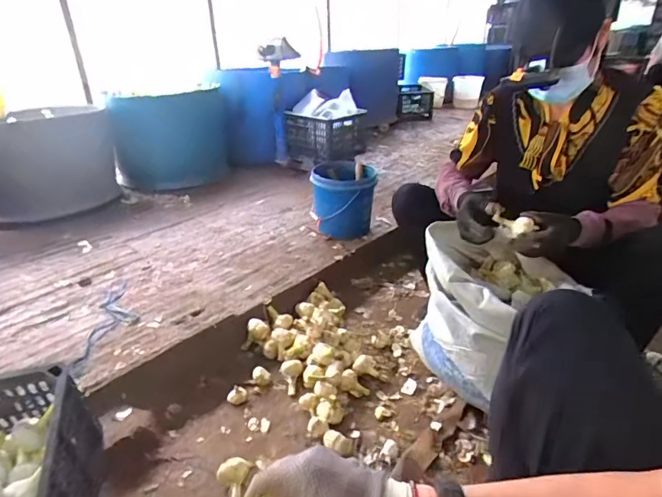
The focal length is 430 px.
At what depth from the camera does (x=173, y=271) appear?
1.446 metres

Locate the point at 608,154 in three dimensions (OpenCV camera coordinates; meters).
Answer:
(0.699, -0.237, 1.089)

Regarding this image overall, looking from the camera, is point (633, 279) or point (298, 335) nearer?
point (298, 335)

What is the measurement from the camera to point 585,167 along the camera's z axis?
1.084 metres

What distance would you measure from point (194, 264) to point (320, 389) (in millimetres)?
674

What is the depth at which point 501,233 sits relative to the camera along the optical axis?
0.911 metres

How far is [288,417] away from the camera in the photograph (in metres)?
1.023

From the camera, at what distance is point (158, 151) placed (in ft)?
6.725

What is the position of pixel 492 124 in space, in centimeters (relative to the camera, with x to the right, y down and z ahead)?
(41.4, -31.8, 111.0)

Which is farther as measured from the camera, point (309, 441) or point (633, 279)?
point (633, 279)

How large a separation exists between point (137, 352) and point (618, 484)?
103.0cm

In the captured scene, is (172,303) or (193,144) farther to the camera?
(193,144)

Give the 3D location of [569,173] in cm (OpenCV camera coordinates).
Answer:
(59.1, -18.5, 107.5)

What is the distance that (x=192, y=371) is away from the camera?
3.743ft

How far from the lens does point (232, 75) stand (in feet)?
7.221

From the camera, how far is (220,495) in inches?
33.70

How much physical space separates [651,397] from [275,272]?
1.037 m

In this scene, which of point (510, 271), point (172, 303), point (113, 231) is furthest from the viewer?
point (113, 231)

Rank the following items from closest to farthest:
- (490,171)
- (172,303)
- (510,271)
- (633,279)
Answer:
(510,271)
(490,171)
(172,303)
(633,279)

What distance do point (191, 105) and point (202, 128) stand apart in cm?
12.0

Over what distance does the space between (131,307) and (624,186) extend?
52.26 inches

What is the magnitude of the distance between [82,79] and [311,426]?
224.7 centimetres

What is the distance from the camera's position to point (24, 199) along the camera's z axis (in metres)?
1.843
